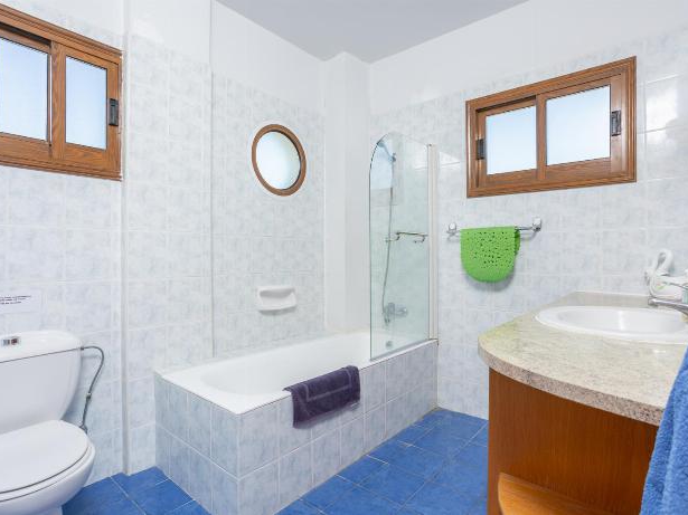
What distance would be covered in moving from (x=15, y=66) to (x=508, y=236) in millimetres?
2637

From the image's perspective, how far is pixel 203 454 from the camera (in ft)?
5.70

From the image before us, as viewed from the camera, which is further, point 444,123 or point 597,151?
point 444,123

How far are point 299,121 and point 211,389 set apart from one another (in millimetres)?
2029

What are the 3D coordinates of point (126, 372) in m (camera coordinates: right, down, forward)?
(-1.11, 0.59, 1.96)

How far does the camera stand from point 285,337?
282cm

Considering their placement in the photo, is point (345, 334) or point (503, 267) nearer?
point (503, 267)

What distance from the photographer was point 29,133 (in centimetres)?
175

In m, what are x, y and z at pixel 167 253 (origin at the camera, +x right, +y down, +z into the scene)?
(-0.97, -0.02, 2.10)

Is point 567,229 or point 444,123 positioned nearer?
point 567,229

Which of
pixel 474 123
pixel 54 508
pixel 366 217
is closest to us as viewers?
pixel 54 508

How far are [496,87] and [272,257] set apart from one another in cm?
189

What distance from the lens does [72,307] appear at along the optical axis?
184cm

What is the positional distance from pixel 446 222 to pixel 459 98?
864mm

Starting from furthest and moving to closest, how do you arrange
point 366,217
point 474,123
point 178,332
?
point 366,217, point 474,123, point 178,332

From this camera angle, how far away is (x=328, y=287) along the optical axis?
309cm

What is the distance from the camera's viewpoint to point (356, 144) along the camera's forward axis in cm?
306

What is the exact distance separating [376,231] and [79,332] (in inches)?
65.7

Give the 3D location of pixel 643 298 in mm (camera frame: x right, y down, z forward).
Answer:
(1460, 201, 1856)

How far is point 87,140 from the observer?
6.30ft

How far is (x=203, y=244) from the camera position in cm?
226

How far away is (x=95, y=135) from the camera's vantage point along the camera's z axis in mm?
1946

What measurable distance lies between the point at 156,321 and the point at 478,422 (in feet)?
6.93
